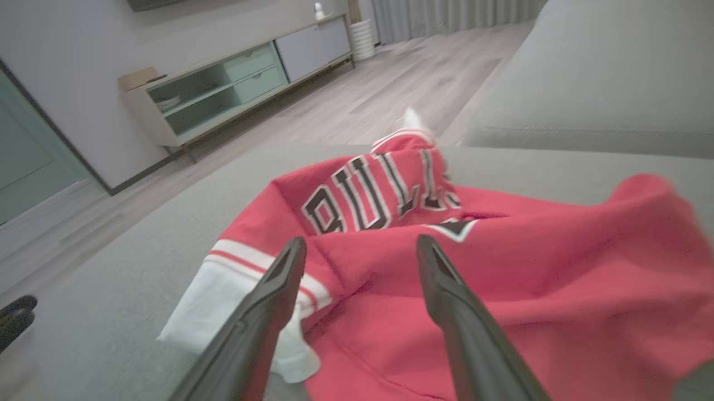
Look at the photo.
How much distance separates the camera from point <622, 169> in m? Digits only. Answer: 0.24
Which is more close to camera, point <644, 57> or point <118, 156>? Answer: point <644, 57>
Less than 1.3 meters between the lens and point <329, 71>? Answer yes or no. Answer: No.
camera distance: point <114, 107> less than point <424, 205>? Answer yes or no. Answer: No.
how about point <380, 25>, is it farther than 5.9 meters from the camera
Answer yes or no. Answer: No.
